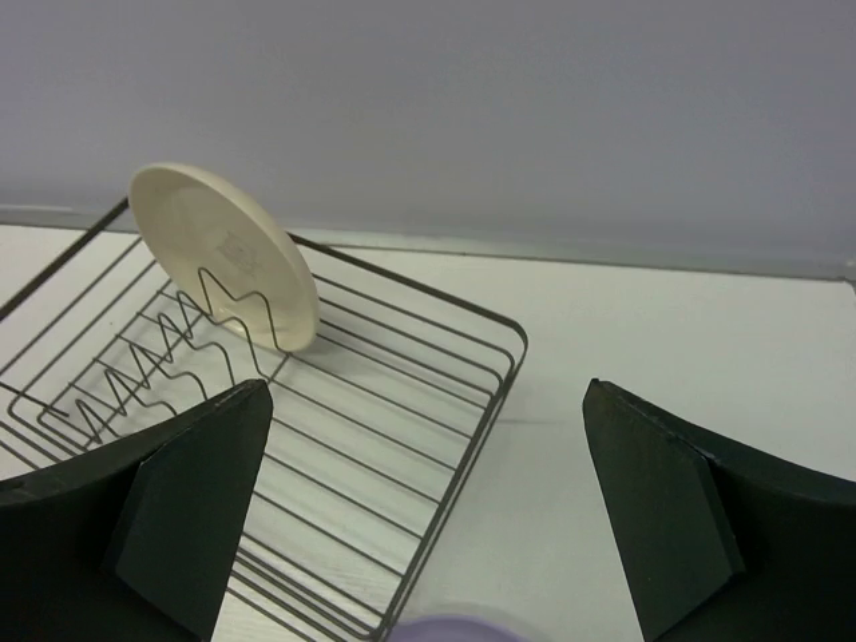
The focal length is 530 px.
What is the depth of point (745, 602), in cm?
7.2
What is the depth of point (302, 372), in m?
0.50
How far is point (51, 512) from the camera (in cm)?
6.5
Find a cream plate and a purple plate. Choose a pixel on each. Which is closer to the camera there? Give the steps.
Cream plate: at (203, 228), depth ≈ 44.9 cm
Purple plate: at (447, 622), depth ≈ 37.0 cm
Compare the depths: 37.0 < 44.9
Closer: purple plate
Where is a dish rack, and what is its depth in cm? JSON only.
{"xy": [388, 407], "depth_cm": 47.9}
